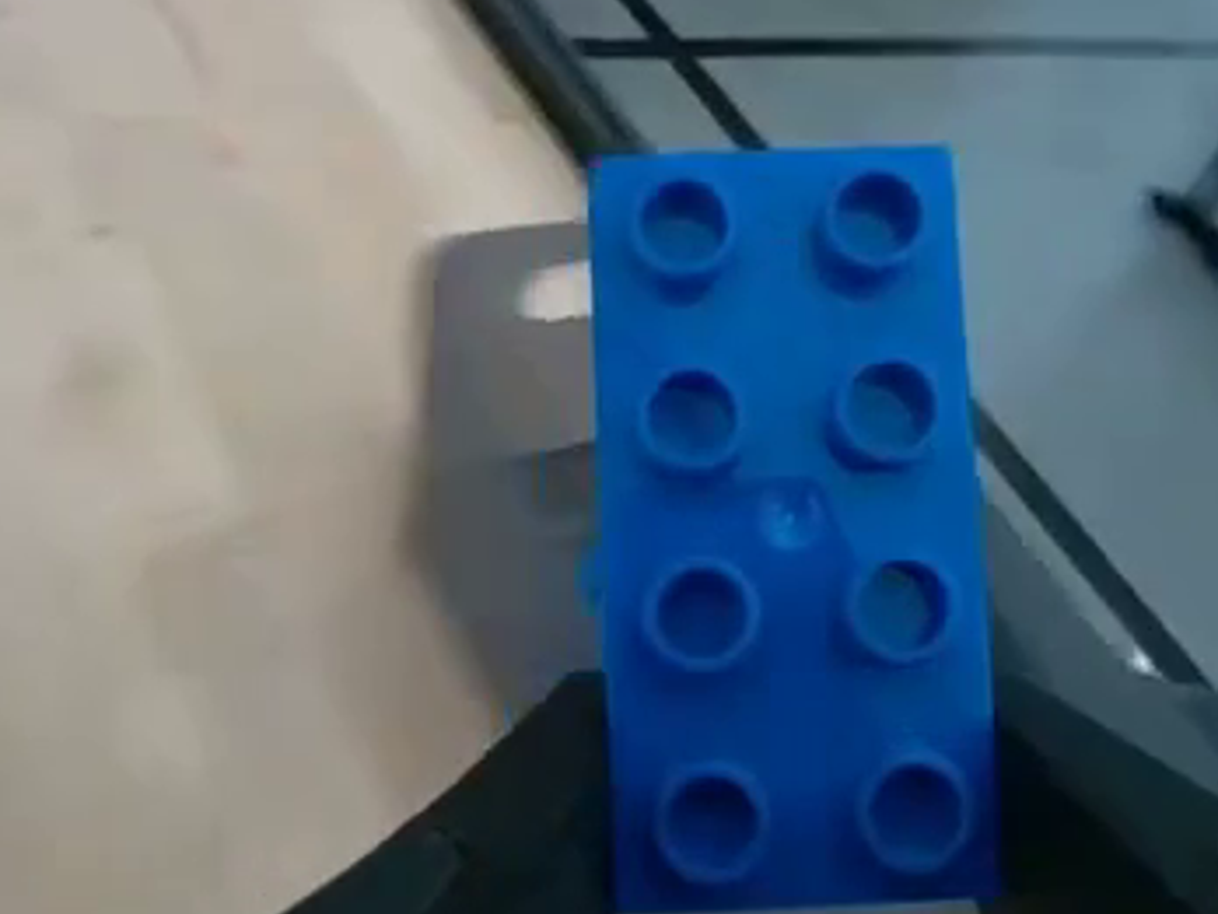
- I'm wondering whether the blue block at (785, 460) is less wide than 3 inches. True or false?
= True
